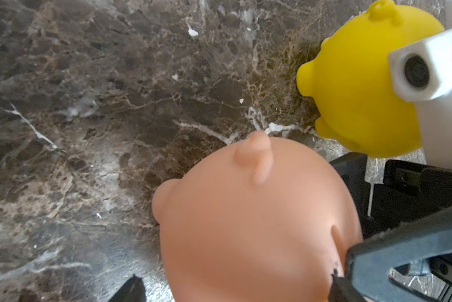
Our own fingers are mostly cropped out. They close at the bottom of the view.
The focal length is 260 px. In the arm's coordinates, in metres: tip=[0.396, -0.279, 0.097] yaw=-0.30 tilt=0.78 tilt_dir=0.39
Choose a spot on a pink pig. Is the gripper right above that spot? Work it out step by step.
Pink pig: pixel (258, 220)
Where the gripper would land: (221, 281)
Offset right in the image ≈ 0.013 m
Offset up in the image ≈ 0.022 m
Image right, in the arm's axes = (cos(yaw), sin(yaw)) = (cos(-0.30), sin(-0.30)) = (0.955, -0.296)
Image up, in the arm's axes = (-sin(yaw), cos(yaw)) = (0.296, 0.955)
Move = offset right × image right + offset up × image up = 0.013 × (0.955, -0.296) + 0.022 × (0.296, 0.955) = (0.019, 0.017) m
Goal = tip + move = (0.396, -0.279) + (0.019, 0.017) = (0.415, -0.262) m
Length of the move = √(0.019² + 0.017²) = 0.025 m
Lined up (within 0.02 m)? 0.025 ≥ 0.02, so no
